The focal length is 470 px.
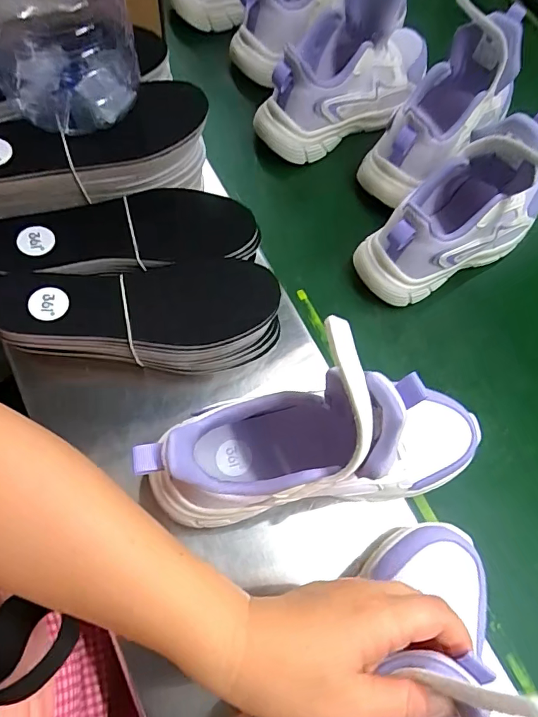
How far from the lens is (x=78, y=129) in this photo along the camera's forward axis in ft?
1.191

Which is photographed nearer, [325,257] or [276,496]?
[276,496]

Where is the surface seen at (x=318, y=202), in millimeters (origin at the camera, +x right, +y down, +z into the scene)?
(56, -175, 525)

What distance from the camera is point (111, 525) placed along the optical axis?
21.8 centimetres

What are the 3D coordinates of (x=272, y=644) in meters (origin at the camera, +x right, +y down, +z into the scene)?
(0.002, 0.126, 0.205)

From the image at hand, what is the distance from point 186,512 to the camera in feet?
1.050

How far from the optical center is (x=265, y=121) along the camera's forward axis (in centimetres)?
49.1

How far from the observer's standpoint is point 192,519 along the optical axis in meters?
0.325

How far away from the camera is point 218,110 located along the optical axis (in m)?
0.522

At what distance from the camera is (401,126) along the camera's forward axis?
436mm

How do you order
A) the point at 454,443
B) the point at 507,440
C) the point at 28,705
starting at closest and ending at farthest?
1. the point at 28,705
2. the point at 454,443
3. the point at 507,440

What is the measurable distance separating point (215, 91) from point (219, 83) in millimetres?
15

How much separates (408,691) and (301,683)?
53 millimetres

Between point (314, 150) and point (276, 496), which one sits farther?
point (314, 150)

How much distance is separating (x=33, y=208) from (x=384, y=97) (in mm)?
383

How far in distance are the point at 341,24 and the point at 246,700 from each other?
567mm

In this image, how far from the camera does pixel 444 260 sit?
1.385ft

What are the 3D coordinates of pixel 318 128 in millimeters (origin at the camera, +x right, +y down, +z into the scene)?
(51, -238, 485)

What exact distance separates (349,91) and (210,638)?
0.488 metres

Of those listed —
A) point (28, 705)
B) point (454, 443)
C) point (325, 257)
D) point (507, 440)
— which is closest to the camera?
point (28, 705)

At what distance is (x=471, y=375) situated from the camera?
459 millimetres

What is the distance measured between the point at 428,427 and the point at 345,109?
343 millimetres

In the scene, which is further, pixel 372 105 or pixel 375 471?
pixel 372 105
